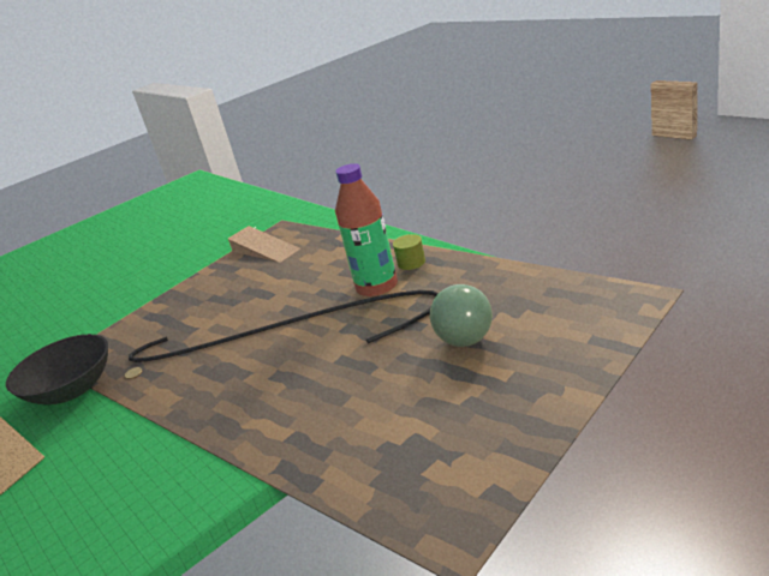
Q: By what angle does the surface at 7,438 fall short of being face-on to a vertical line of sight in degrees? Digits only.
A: 45
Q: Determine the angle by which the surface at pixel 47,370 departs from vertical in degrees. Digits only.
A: 41
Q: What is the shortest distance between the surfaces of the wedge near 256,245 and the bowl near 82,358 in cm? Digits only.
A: 27.4
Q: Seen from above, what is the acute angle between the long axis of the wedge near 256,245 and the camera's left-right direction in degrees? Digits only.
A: 39
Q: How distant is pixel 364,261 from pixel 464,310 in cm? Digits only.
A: 19.3
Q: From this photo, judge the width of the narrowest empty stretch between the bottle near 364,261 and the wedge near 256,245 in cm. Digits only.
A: 16.2
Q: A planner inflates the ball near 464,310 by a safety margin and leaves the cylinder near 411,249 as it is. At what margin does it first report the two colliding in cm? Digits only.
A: 15.9
